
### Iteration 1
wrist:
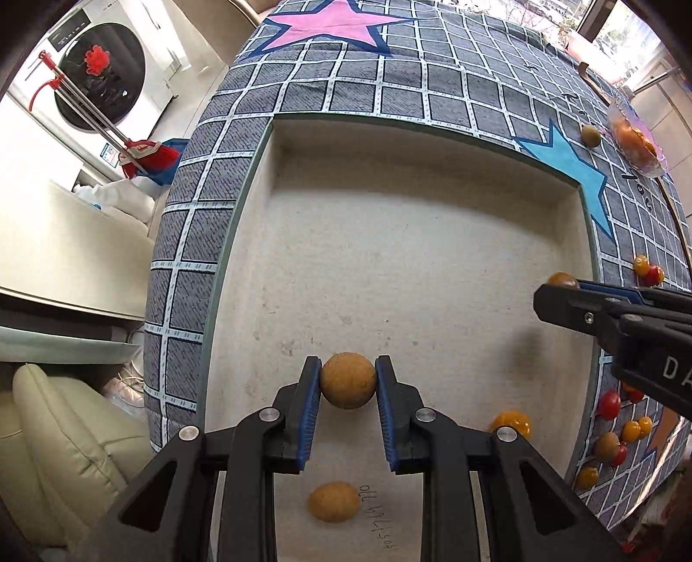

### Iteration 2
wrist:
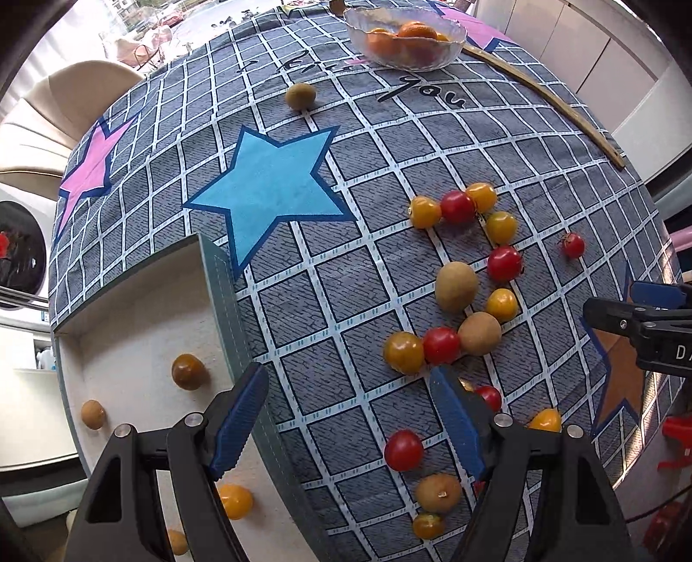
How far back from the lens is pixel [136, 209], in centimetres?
Close to 18.5cm.
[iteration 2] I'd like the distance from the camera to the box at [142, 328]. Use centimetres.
It's roughly 15.6cm from the lens.
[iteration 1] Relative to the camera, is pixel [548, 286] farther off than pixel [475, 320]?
nope
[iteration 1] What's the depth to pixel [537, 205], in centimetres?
Roughly 15.1cm from the viewpoint.
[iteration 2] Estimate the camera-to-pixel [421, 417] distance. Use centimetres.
It's about 13.4cm away.
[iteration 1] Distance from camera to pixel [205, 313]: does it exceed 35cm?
nope
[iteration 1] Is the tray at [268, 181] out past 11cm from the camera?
yep
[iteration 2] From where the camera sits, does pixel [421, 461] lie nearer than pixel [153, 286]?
yep
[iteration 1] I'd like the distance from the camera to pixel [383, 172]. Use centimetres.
I'd say 15.6cm.
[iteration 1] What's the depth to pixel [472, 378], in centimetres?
Depth: 12.7cm.
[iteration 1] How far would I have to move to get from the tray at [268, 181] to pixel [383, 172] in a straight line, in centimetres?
Somewhere around 7.0cm.
